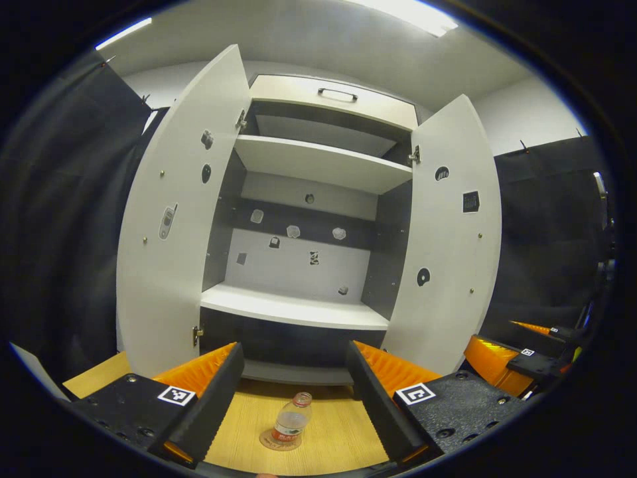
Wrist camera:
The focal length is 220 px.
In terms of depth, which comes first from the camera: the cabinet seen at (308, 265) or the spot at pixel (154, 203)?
The spot at pixel (154, 203).
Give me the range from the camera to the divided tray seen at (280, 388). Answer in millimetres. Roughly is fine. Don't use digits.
Divided tray not visible.
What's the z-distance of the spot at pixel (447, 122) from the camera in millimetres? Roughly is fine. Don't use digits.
Three hundred forty-seven millimetres.
